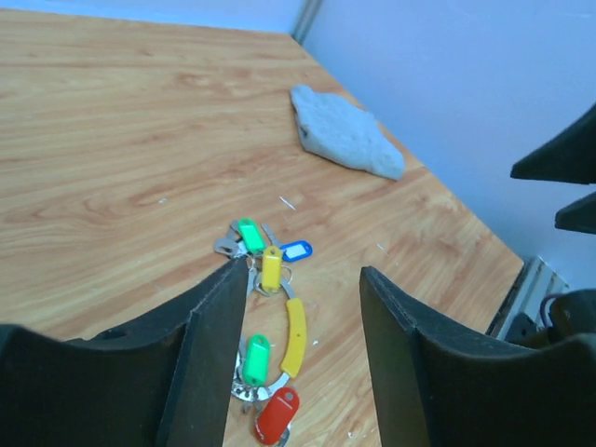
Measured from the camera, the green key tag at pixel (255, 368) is 31.1 centimetres away.
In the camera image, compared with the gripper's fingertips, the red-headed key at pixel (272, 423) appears lower.
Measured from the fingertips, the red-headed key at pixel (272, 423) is 18.7 centimetres away.
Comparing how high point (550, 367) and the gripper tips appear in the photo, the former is lower.
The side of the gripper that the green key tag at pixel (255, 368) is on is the left.
